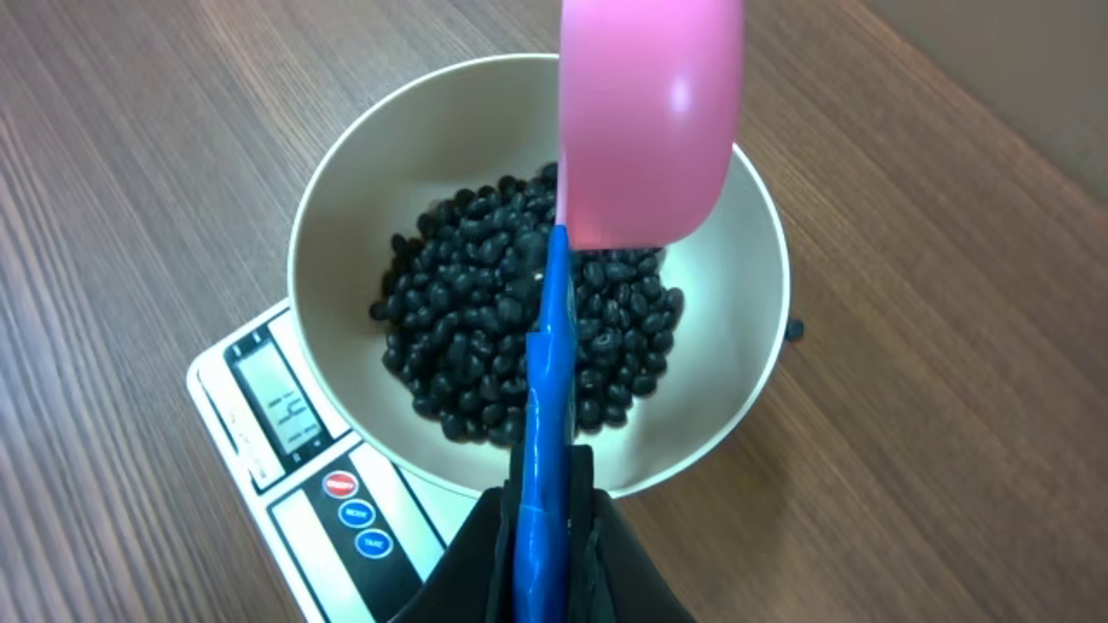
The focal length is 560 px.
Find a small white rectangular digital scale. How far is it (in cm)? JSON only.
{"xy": [359, 525], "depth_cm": 23.2}
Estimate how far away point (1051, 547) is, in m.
0.26
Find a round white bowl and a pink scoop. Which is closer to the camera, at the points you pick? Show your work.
Round white bowl: pixel (459, 130), depth ≈ 23.5 cm
Pink scoop: pixel (651, 51), depth ≈ 11.7 cm
Comparison: 11.7 < 23.5
Closer: pink scoop
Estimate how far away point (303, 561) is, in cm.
22.9
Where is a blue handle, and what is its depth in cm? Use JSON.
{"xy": [541, 578], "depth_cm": 7.3}
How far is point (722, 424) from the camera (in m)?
0.17
